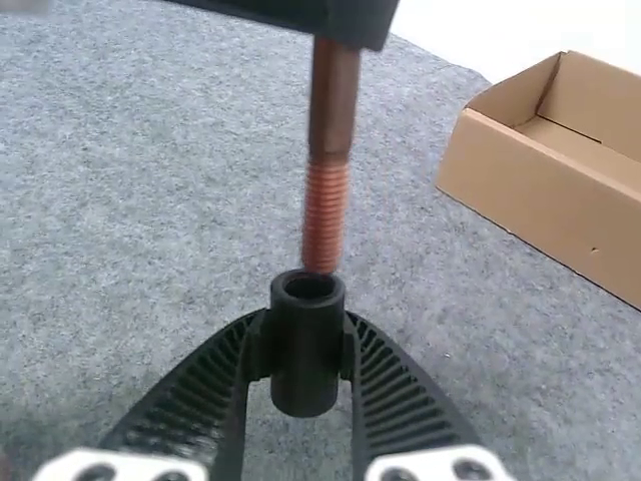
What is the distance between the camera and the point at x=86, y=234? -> 11 inches
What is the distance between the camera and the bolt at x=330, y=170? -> 4 inches
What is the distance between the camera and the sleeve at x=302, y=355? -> 5 inches
